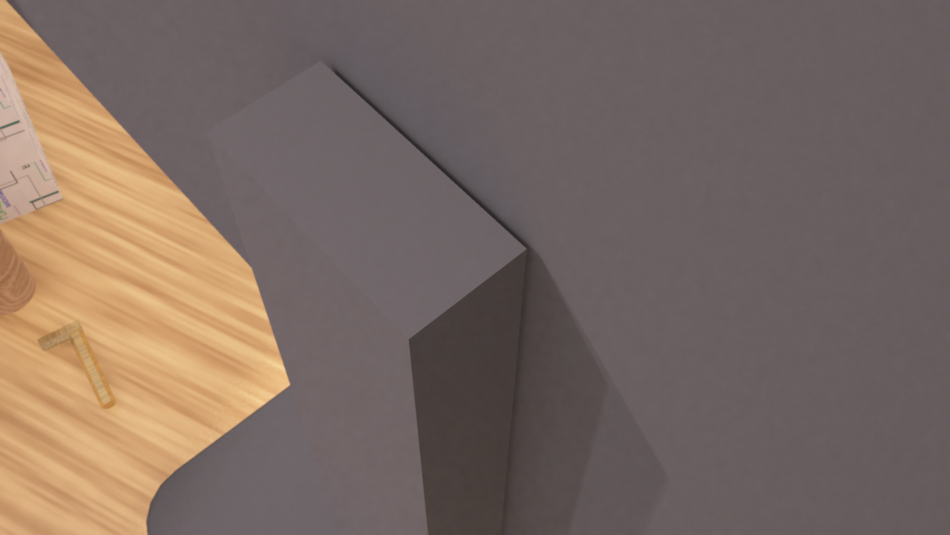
For this image, determine the depth of point 200,507. -> The camera is 423 millimeters from point 200,507.
nearer the camera? point 308,472 or point 220,244 -> It's point 308,472.
If I'm looking through this camera, how far away is point 199,491? -> Point 199,491 sits about 427 millimeters away.
Along the viewing direction, how far away is the hex key at 84,358? -> Somewhere near 463 millimeters.
Estimate depth: point 21,93. -> 553 millimeters from the camera.
So which is further, point 479,405 or point 13,115? -> Probably point 13,115.
